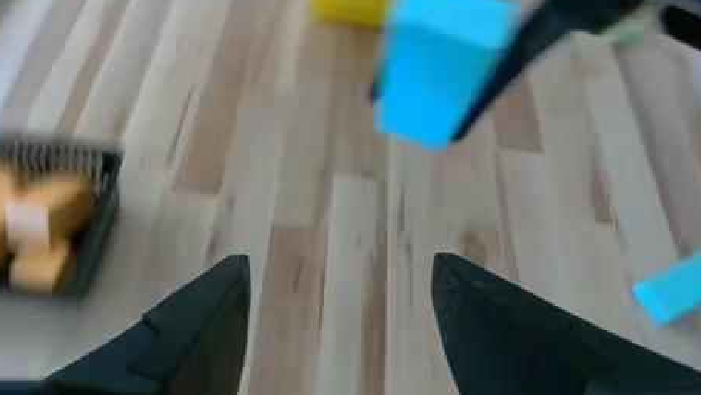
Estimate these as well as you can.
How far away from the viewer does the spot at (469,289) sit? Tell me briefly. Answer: Roughly 3.5 inches from the viewpoint.
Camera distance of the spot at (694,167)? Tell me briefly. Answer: 17.8 inches from the camera.
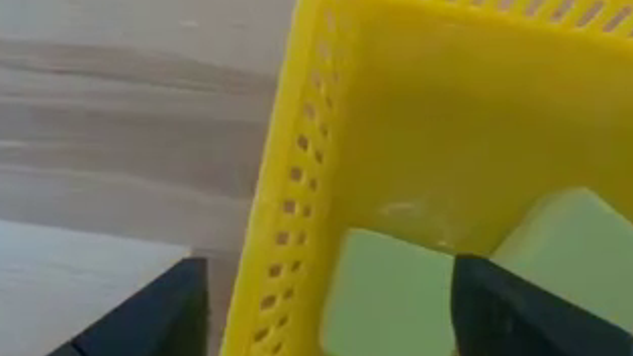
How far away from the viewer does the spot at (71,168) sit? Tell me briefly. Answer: Roughly 7.6 inches from the viewpoint.
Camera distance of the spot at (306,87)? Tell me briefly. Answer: 5.3 inches from the camera.
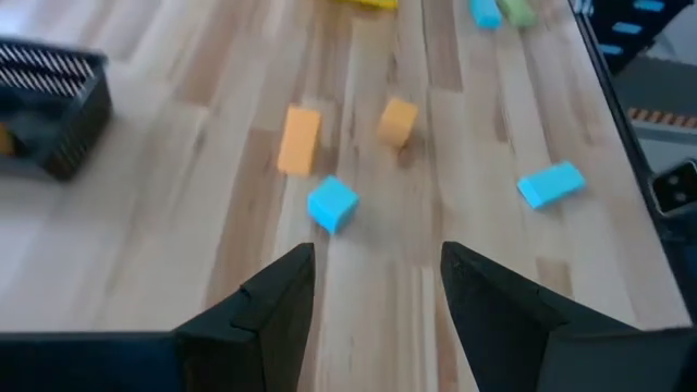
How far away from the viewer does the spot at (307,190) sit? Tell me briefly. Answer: Roughly 12.3 inches from the viewpoint.
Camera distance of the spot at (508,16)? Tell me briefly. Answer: 18.8 inches from the camera.
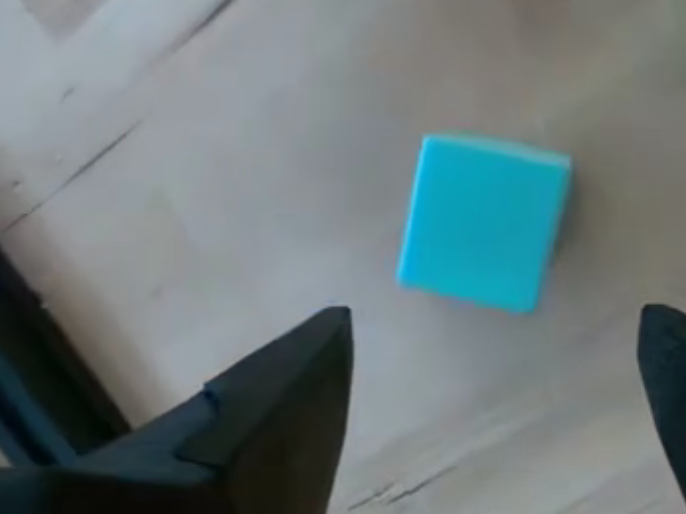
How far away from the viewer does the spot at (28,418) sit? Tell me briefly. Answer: Roughly 7.5 inches from the viewpoint.
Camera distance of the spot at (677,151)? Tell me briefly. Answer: 5.3 inches from the camera.
